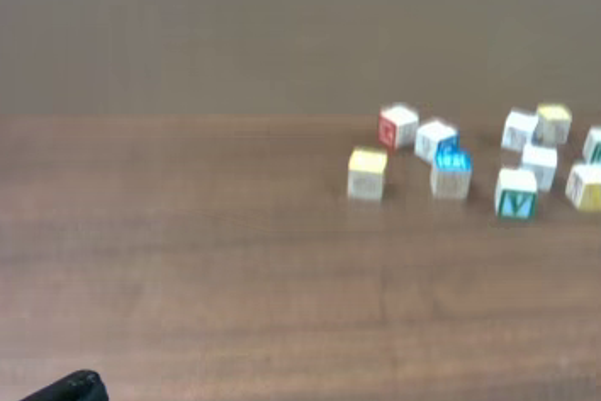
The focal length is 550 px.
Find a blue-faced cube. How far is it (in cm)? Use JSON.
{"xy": [516, 186], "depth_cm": 46.0}
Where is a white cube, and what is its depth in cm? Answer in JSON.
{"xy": [539, 157], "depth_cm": 50.4}
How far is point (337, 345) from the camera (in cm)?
33.7
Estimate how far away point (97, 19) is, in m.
0.546
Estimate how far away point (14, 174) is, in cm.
48.1
